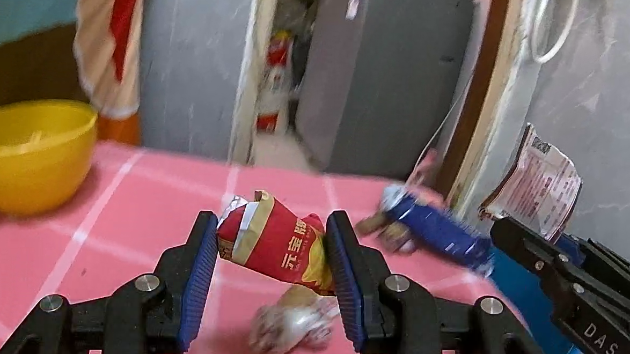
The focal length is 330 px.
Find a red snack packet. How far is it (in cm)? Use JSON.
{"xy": [276, 244], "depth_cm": 9.8}
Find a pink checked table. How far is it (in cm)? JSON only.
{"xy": [52, 257], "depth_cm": 18.2}
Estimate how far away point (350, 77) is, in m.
1.097
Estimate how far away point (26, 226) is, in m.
0.195
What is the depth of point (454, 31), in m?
1.074
